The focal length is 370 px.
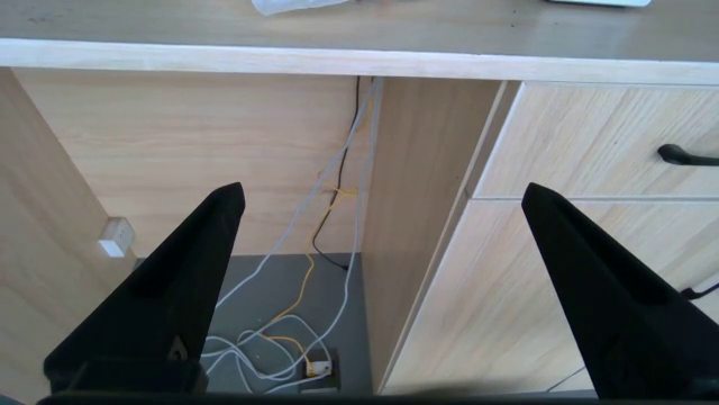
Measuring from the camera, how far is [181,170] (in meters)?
0.933

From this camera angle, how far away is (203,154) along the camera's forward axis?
0.899 meters

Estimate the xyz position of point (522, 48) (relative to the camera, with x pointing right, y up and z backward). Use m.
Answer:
(0.118, 0.117, -0.261)

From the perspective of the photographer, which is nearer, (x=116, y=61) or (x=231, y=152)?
(x=116, y=61)

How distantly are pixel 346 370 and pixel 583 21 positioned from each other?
95.5cm

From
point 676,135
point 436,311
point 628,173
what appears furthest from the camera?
point 436,311

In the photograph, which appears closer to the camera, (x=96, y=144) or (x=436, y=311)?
(x=436, y=311)

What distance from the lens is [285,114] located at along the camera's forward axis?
825 millimetres

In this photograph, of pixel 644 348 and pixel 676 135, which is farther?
pixel 676 135

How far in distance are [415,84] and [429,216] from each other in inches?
7.77

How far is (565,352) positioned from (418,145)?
0.541 meters

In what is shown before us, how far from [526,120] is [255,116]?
0.655m

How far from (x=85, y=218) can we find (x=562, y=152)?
1.070 metres

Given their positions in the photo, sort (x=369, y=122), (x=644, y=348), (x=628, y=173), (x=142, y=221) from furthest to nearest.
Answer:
(x=142, y=221), (x=369, y=122), (x=628, y=173), (x=644, y=348)

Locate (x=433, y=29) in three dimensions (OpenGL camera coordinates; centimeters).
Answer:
(5.6, 13.6, -27.1)

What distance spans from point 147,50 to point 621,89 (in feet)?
1.143

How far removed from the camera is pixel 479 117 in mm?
329

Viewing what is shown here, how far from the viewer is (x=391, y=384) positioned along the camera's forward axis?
785 millimetres

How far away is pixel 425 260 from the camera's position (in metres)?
0.494

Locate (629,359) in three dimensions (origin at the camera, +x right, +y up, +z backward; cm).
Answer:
(6.0, -3.2, -8.1)

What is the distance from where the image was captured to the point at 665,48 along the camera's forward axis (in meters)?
0.276

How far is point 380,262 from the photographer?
0.846m

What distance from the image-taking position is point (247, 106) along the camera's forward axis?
804mm
